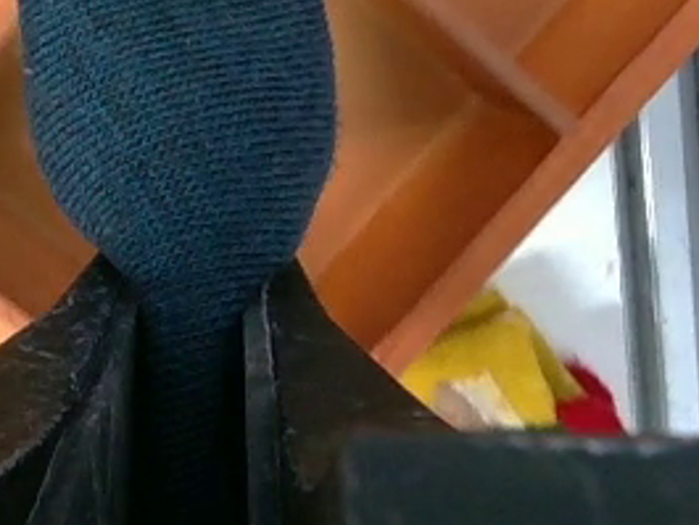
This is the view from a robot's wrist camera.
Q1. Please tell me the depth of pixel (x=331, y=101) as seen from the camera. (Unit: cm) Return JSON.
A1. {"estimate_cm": 12.1}

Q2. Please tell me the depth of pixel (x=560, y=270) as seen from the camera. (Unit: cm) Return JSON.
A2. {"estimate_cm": 23.5}

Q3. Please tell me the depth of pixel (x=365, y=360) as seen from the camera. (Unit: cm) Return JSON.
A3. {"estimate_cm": 9.6}

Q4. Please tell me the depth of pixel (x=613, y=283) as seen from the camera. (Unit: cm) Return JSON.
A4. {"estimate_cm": 24.0}

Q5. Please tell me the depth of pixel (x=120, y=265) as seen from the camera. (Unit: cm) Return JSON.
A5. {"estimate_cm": 11.5}

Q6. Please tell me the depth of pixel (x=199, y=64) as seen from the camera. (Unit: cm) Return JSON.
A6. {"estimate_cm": 11.1}

